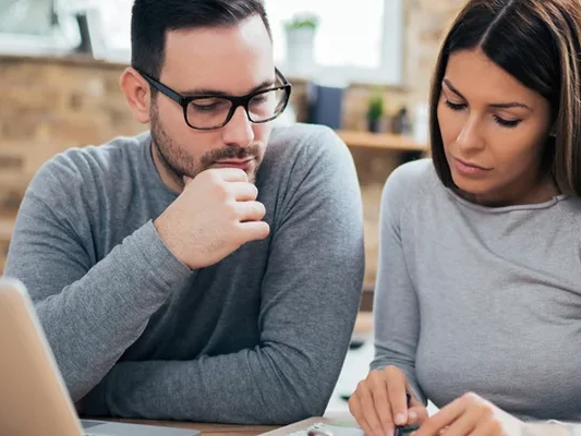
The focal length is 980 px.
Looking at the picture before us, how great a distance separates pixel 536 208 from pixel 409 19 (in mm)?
2410

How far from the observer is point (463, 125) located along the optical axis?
1275 mm

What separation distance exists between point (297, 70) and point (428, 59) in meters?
0.51

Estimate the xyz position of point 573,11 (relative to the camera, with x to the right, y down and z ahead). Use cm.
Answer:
(37, -27, 127)

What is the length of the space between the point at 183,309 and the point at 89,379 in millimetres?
238

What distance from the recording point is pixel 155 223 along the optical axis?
3.96ft

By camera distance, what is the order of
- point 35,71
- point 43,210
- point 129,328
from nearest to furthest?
point 129,328, point 43,210, point 35,71

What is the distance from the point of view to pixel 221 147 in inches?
55.0

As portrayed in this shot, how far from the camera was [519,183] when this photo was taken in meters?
1.39

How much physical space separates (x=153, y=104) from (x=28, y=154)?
203cm

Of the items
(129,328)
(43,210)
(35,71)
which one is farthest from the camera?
(35,71)

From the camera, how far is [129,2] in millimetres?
3545

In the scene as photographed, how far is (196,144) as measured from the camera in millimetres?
1409

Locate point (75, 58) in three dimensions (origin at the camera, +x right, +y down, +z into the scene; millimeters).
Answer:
(-748, -556, 3415)

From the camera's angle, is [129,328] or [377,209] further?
[377,209]

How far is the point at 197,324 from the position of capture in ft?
4.74

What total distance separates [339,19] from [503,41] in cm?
253

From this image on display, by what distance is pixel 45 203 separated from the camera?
4.66 ft

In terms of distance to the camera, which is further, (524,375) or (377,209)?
(377,209)

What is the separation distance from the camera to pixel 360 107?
3633 mm

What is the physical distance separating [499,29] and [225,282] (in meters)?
0.53

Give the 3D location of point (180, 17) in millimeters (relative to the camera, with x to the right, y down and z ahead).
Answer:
(-158, -287, 1404)

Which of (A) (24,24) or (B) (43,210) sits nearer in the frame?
(B) (43,210)
